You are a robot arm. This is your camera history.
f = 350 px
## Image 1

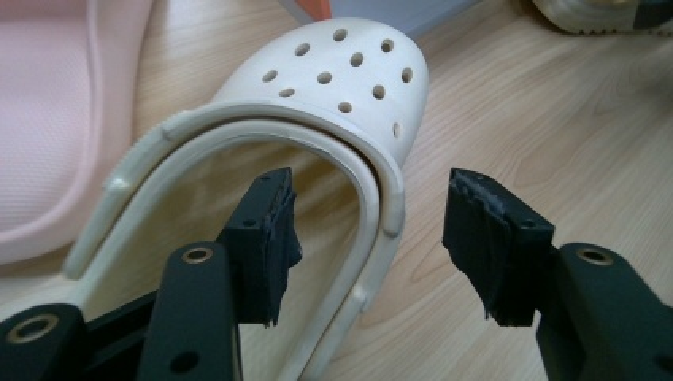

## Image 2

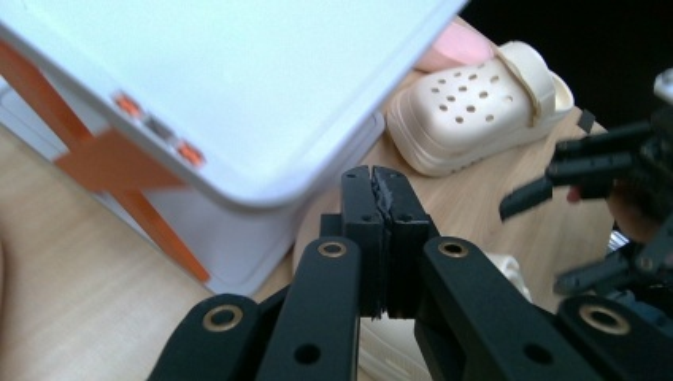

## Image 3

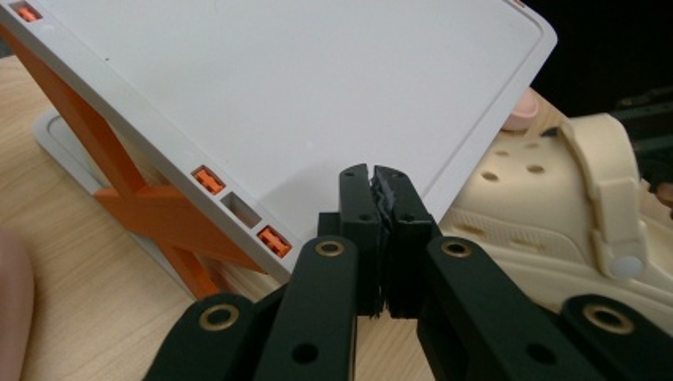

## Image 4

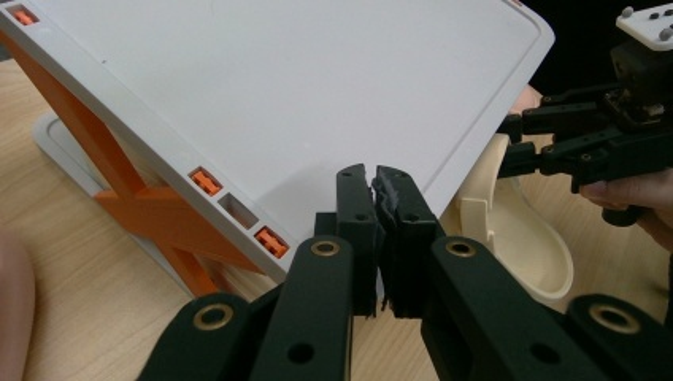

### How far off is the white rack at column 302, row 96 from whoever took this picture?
approximately 5.2 inches

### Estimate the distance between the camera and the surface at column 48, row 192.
approximately 9.8 inches

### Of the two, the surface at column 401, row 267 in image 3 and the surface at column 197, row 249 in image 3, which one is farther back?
the surface at column 197, row 249 in image 3

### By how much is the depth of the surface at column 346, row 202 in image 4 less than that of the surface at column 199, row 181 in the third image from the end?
1.2 inches

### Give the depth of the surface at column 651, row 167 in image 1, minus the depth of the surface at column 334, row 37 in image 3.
5.0 inches

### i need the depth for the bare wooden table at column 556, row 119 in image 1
approximately 10.9 inches

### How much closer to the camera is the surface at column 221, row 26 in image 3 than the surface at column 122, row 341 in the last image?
3.2 inches

